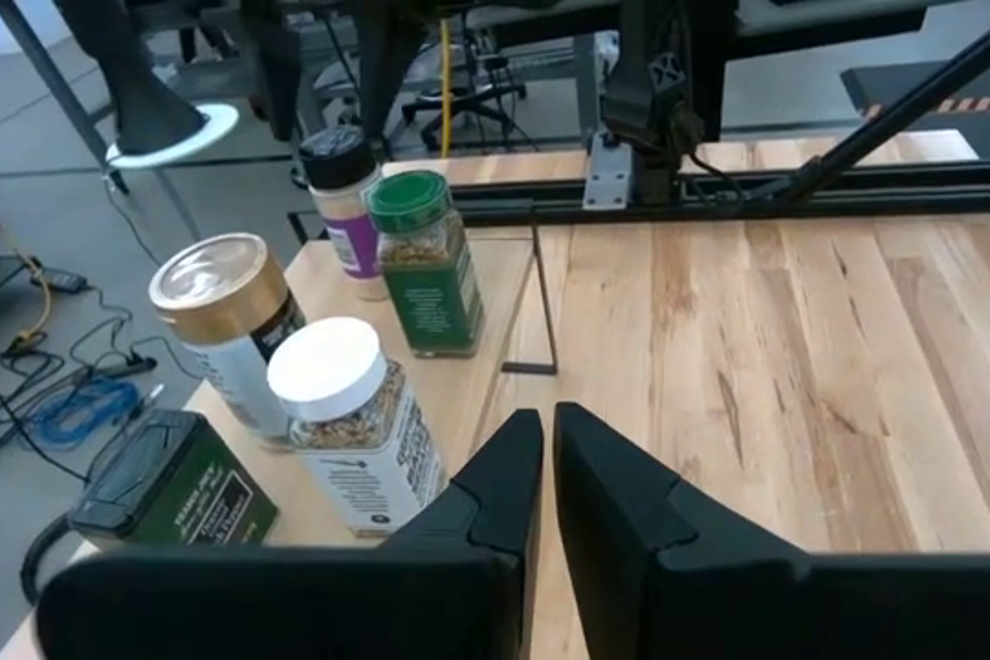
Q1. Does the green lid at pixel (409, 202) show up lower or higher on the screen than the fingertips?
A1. higher

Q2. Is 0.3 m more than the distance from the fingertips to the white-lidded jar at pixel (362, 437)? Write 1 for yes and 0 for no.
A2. 1

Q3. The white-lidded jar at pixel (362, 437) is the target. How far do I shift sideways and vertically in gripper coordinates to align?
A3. 0.062 m to the left, 0.061 m down

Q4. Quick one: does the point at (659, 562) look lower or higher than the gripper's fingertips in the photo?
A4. lower

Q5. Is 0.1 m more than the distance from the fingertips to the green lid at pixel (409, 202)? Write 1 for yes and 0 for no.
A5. 0

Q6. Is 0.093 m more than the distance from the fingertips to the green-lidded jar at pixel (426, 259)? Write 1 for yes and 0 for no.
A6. 0

